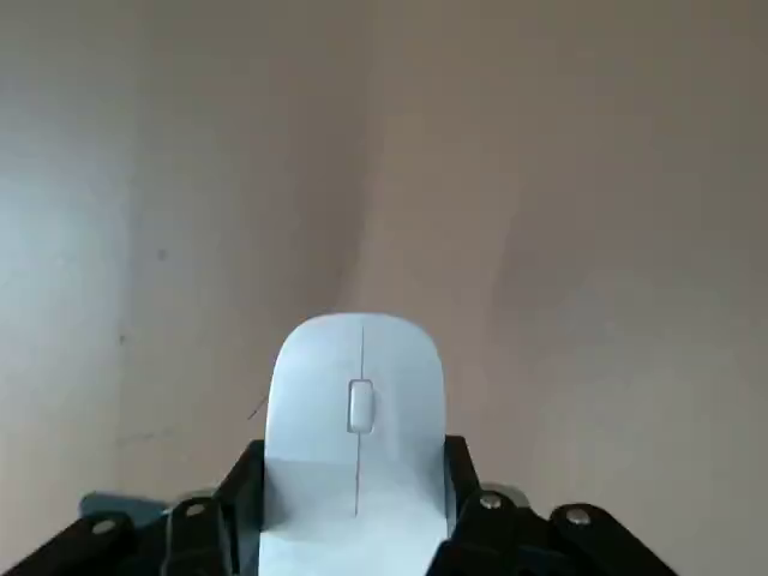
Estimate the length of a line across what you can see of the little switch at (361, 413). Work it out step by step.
Actual span ≈ 1.6 cm
Edges: (361, 381), (361, 433)
Apparent span = 433 - 381 = 52 px
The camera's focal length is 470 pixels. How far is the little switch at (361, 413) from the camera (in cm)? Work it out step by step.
Depth = focal length · actual span / apparent span = 470 · 1.6 / 52 = 14.5 cm
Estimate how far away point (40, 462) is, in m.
0.281
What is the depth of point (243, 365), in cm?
25.3
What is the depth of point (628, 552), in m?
0.086
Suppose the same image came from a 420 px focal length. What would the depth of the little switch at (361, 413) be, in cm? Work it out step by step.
Depth = focal length · actual span / apparent span = 420 · 1.6 / 52 = 12.9 cm
